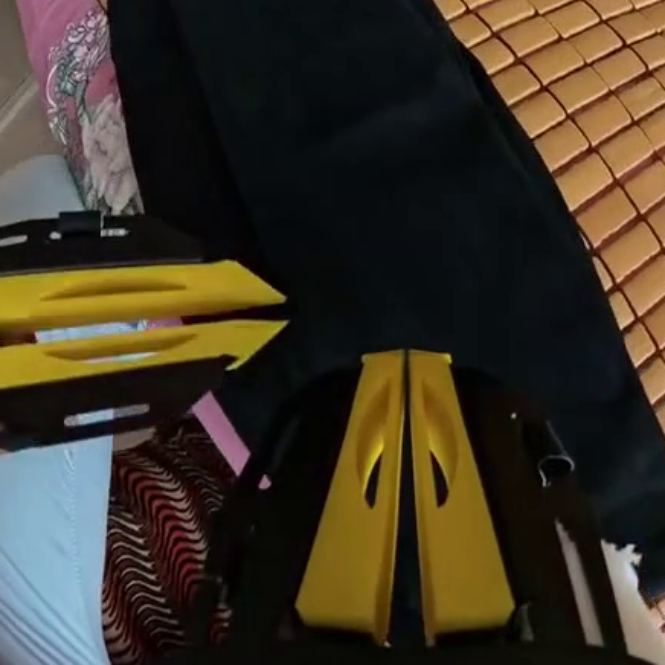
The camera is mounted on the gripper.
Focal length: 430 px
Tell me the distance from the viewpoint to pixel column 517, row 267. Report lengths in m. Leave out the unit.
0.21
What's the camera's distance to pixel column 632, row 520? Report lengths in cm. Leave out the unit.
19
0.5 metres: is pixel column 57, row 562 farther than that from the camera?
no
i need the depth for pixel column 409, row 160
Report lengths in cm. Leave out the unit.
21
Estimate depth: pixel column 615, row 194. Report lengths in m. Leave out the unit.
0.20
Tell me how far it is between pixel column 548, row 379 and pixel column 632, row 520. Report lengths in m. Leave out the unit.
0.11
